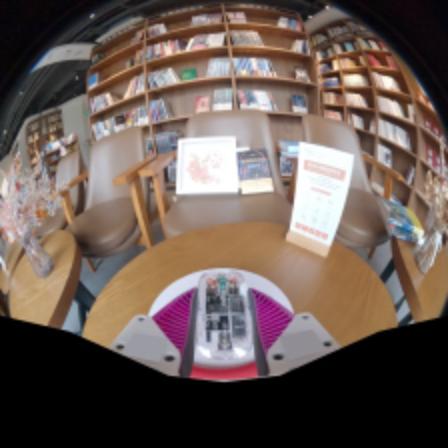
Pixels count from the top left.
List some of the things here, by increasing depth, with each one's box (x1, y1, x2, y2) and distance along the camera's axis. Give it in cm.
- round wooden side table: [82, 222, 398, 348], 24.3 cm
- white menu sign: [286, 142, 354, 256], 27.3 cm
- brown leather chair: [302, 114, 390, 248], 55.0 cm
- brown leather chair: [62, 126, 152, 258], 75.1 cm
- book: [236, 148, 274, 194], 80.5 cm
- brown leather chair: [140, 110, 292, 238], 82.5 cm
- white framed picture: [176, 136, 238, 194], 83.4 cm
- book: [292, 94, 308, 114], 140.3 cm
- book: [196, 96, 210, 114], 159.0 cm
- book: [280, 154, 296, 178], 171.7 cm

